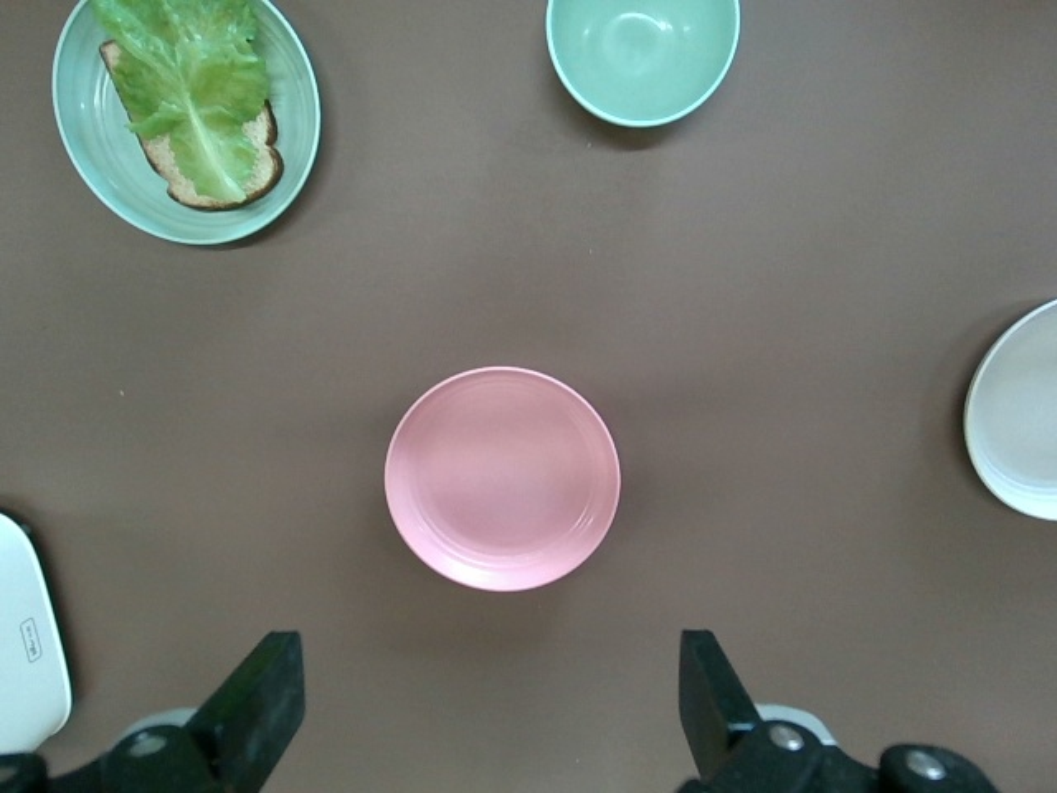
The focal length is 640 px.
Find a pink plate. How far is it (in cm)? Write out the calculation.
Position in the image: (501, 463)
Endpoints: (421, 398), (584, 561)
Span in the image = sqrt((584 - 421)^2 + (561 - 398)^2) = 231 px
Physical span ≈ 19.8 cm
Depth = focal length * physical span / span in the image = 640 * 19.8 / 231 = 54.9 cm
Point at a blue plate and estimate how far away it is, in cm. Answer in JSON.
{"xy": [108, 157], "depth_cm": 49.6}
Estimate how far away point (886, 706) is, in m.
0.61
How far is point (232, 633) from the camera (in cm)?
59.4
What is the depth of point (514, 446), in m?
0.55
